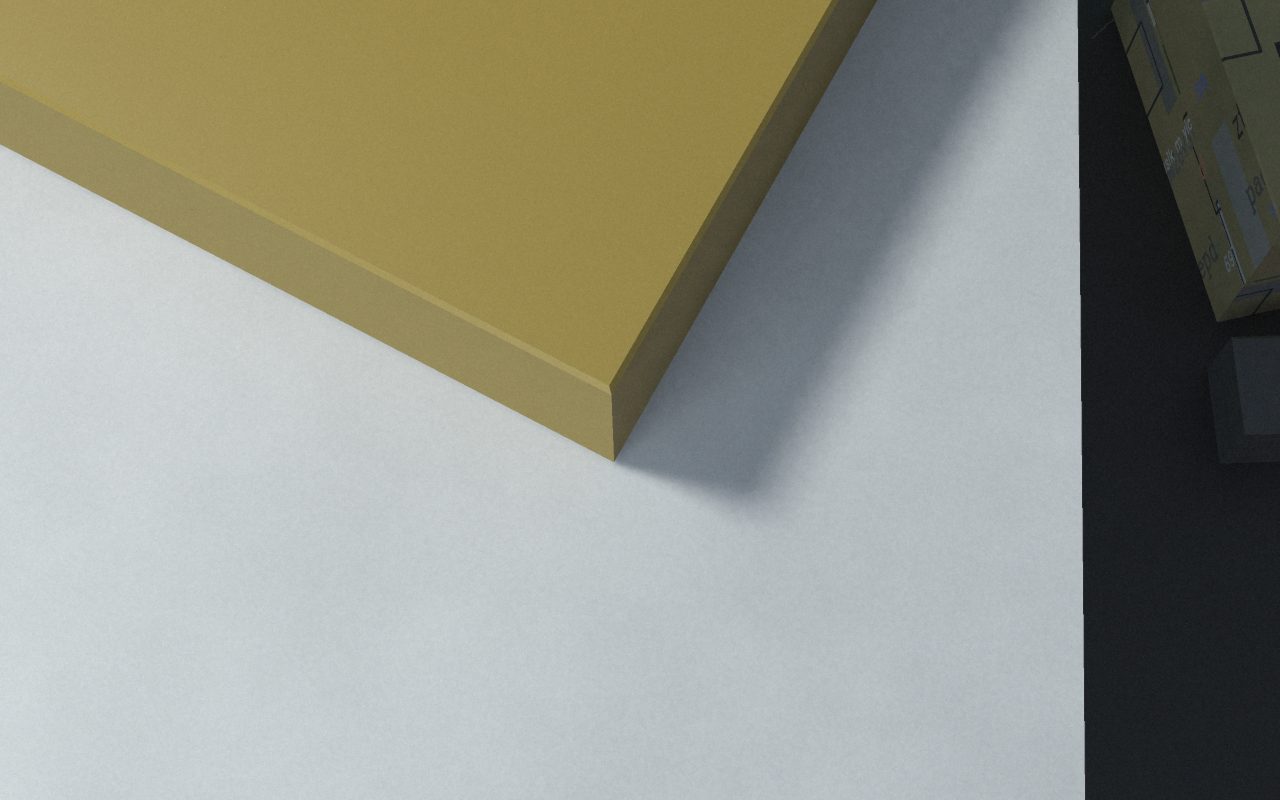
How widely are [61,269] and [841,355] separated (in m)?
0.12

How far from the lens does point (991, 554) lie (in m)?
0.31

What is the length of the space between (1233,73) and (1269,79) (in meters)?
0.01

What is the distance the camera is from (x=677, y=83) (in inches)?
11.85

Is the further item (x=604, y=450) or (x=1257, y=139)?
(x=1257, y=139)

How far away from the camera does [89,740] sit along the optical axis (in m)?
0.30

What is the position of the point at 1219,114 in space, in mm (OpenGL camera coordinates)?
(194, 95, -701)

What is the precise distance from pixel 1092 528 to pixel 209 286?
1.503 feet

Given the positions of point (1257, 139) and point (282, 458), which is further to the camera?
point (1257, 139)

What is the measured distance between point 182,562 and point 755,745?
89mm

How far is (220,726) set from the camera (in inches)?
11.97

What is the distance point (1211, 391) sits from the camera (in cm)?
73.5

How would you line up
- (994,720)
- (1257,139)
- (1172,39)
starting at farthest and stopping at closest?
1. (1172,39)
2. (1257,139)
3. (994,720)

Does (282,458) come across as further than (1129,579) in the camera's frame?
No

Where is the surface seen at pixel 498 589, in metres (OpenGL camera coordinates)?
(-0.021, -0.028, -0.311)

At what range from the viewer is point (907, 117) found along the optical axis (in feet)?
1.10

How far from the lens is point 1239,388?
27.66 inches

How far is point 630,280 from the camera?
0.956 ft

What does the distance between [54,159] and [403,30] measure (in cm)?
6.2

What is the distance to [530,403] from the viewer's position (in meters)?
0.31

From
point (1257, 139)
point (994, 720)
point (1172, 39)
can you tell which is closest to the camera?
point (994, 720)

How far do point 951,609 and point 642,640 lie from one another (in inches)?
1.81

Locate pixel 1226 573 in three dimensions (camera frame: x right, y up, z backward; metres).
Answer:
(0.200, -0.059, -0.717)
